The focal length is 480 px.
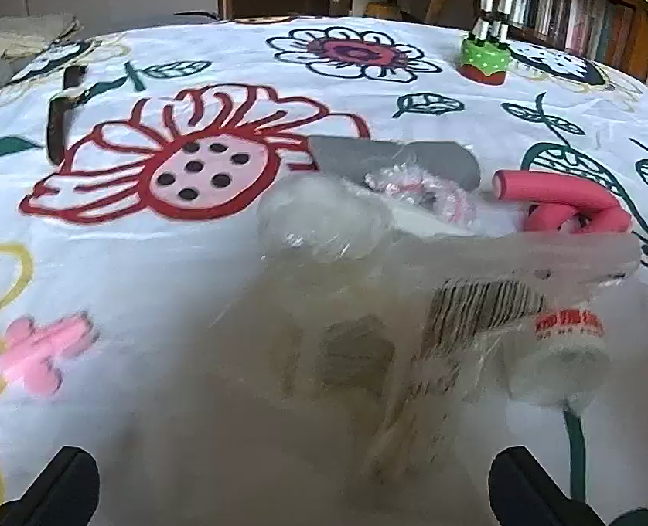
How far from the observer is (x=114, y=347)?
0.527 ft

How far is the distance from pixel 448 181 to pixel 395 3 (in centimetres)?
282.9

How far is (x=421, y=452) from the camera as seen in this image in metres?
0.11

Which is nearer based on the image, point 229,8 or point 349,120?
point 349,120

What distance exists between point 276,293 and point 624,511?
0.508 ft

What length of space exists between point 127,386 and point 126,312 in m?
0.04

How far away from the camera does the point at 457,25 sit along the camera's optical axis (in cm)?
177.8

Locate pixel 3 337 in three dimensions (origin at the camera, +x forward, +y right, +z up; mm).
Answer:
(158, -128, -27)

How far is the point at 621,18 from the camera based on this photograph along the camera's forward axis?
40.41 inches

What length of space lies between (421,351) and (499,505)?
4.4 centimetres

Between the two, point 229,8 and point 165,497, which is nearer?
point 165,497

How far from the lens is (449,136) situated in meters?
0.29

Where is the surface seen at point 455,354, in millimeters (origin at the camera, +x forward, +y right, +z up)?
(114, 33, -22)

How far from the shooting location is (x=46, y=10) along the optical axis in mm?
2699

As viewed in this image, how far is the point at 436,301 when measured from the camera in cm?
12.3

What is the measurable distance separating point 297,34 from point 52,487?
0.46m

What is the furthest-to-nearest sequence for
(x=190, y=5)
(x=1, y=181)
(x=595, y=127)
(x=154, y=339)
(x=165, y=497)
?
1. (x=190, y=5)
2. (x=595, y=127)
3. (x=1, y=181)
4. (x=154, y=339)
5. (x=165, y=497)

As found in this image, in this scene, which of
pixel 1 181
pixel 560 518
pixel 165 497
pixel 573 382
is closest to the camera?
pixel 560 518

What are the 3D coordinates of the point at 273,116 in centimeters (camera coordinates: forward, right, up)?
(29.7, -3.2, 9.5)

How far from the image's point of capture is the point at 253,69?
1.184 ft

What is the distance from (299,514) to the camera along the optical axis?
0.12m

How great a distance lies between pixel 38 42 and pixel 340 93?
6.717 ft

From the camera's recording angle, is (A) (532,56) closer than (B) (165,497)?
No
